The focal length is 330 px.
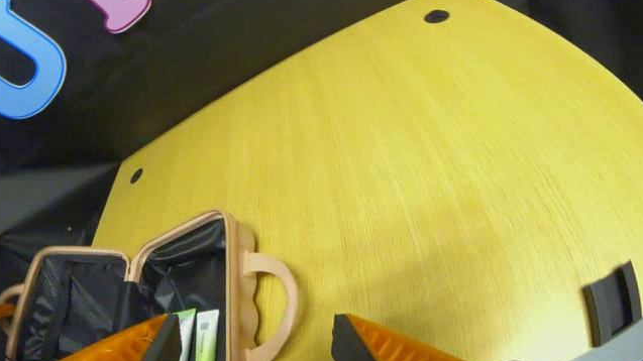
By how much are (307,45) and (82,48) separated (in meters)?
0.510

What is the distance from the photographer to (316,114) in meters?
0.558

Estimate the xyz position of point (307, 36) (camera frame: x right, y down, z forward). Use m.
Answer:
(-0.016, -0.365, 0.664)

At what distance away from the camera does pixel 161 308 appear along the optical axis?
17.24 inches

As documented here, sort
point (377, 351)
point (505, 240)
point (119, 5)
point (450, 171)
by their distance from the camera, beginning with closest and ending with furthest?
point (377, 351) < point (505, 240) < point (450, 171) < point (119, 5)

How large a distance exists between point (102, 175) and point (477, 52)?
1.077 meters

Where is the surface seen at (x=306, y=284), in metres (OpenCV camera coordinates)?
(-0.014, 0.145, 0.378)

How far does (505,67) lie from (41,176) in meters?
1.192

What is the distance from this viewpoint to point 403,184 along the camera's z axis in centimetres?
39.8

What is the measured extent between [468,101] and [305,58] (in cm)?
40.7

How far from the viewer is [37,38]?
0.411 m

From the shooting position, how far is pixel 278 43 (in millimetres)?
659

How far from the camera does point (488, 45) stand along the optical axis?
1.462 feet

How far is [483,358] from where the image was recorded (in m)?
0.232

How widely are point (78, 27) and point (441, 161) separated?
706mm

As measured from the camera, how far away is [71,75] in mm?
525

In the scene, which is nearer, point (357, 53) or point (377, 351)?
point (377, 351)

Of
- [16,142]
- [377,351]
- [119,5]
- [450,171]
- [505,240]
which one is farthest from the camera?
[16,142]

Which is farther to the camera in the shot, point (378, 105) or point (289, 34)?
point (289, 34)

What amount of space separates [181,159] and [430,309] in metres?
0.639

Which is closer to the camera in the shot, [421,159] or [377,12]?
[421,159]

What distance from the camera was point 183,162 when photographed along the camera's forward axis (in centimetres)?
69.6

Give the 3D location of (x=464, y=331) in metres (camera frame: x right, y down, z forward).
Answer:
(0.148, 0.159, 0.259)
